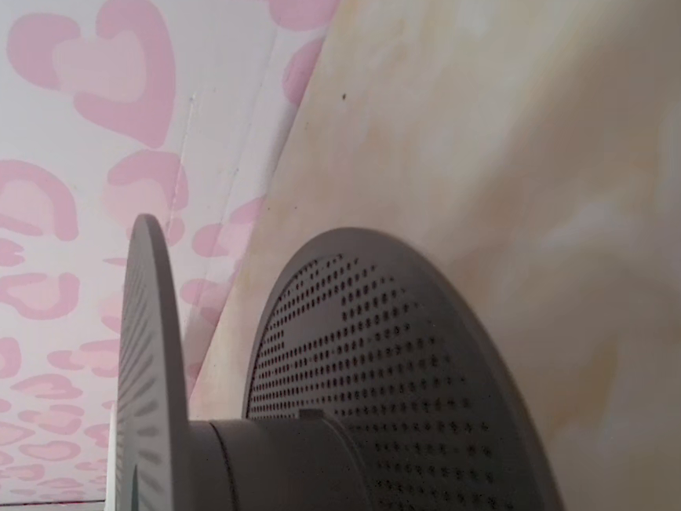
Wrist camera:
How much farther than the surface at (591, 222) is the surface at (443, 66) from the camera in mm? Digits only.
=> 39
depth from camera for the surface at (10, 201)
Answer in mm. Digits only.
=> 268
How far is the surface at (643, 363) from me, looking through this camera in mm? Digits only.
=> 91
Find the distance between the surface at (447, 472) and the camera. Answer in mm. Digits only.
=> 123
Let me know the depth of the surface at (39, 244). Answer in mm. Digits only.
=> 298
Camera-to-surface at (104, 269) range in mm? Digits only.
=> 330
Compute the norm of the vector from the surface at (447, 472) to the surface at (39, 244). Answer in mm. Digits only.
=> 277
